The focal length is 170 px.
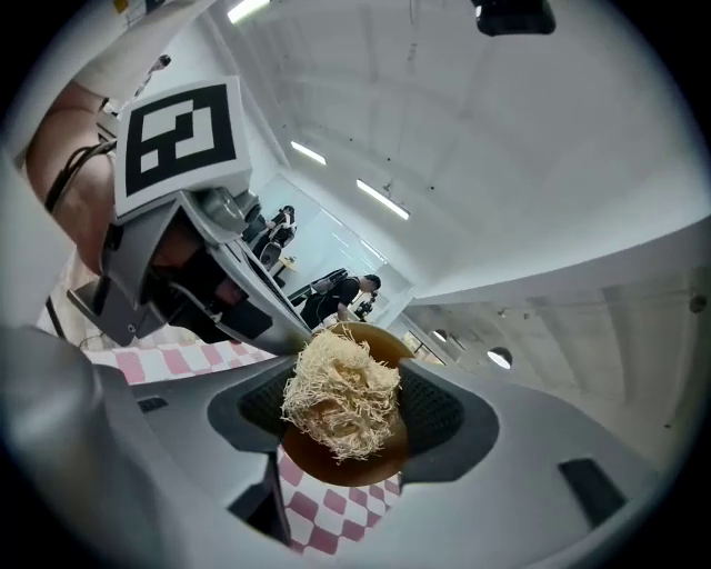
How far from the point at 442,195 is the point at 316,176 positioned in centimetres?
355.3

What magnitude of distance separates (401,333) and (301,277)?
4523 mm

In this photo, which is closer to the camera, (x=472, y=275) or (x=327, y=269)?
(x=472, y=275)

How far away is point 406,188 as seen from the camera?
10.480 ft

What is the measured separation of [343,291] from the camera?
184.7cm

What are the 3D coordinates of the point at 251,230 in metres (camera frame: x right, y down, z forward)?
(-2.529, -1.241, 3.816)

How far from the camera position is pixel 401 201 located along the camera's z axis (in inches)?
139.44

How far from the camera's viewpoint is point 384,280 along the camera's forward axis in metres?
4.057

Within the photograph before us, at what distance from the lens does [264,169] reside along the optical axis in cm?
425.6

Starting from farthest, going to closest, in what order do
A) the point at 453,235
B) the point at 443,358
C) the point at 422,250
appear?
the point at 443,358 > the point at 422,250 > the point at 453,235

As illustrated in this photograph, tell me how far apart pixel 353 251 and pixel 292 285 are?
5.637 ft

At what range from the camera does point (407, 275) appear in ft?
12.669

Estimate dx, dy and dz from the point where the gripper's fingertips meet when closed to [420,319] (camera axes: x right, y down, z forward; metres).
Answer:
(2.693, 1.507, 6.120)

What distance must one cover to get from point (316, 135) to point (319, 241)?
2.956m

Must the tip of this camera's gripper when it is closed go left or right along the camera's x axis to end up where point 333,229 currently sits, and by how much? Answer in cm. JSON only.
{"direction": "left", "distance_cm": 45.1}

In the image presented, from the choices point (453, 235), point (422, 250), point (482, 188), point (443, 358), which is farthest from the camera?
point (443, 358)

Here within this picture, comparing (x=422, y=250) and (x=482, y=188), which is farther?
(x=422, y=250)

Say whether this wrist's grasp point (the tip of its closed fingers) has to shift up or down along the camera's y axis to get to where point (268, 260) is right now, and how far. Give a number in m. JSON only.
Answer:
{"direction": "up", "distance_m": 0.390}

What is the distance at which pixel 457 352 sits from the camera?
17.098ft

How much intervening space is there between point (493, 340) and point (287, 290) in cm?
654.7

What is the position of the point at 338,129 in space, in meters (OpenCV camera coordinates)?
(-0.305, -3.413, 3.077)

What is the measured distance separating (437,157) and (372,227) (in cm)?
218.6

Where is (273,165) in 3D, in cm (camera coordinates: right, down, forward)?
(-242.6, -357.6, 439.3)

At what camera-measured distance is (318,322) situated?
181.9 centimetres

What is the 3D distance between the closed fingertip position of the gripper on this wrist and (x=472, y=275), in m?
2.325

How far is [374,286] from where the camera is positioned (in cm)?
196.9

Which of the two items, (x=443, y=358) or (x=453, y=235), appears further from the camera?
(x=443, y=358)
